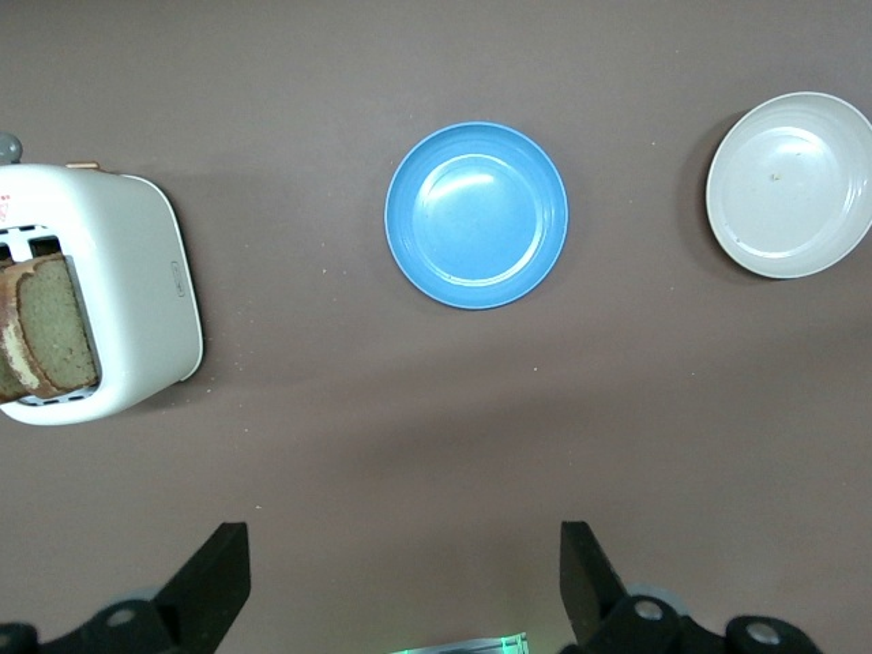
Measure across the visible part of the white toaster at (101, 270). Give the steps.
Physical size ≈ 22.5 cm
Edges: (101, 170), (101, 416)
Apparent size = 416 − 170 = 246 px
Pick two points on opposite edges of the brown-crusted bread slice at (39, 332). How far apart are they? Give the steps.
Physical size ≈ 10.4 cm
Edges: (21, 263), (57, 396)
Apparent size = √((57 − 21)² + (396 − 263)²) = 138 px
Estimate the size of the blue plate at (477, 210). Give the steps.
Physical size ≈ 19.9 cm
Edges: (476, 123), (476, 308)
Apparent size = 308 − 123 = 185 px
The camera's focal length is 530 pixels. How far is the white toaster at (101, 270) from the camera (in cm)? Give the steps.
Distance = focal length × physical size ÷ apparent size = 530 × 22.5 ÷ 246 = 48.5 cm
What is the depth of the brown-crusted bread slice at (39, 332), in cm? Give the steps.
Distance = focal length × physical size ÷ apparent size = 530 × 10.4 ÷ 138 = 39.9 cm
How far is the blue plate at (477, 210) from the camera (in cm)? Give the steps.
Distance = focal length × physical size ÷ apparent size = 530 × 19.9 ÷ 185 = 57.0 cm
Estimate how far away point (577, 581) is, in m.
0.132
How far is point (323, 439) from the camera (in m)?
0.640
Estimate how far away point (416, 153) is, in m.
0.560
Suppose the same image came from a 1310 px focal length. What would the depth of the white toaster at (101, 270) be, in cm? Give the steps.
Distance = focal length × physical size ÷ apparent size = 1310 × 22.5 ÷ 246 = 119.8 cm
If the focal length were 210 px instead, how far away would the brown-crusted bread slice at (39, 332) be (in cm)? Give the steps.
Distance = focal length × physical size ÷ apparent size = 210 × 10.4 ÷ 138 = 15.8 cm
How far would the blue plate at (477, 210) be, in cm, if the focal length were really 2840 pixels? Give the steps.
Distance = focal length × physical size ÷ apparent size = 2840 × 19.9 ÷ 185 = 305.5 cm
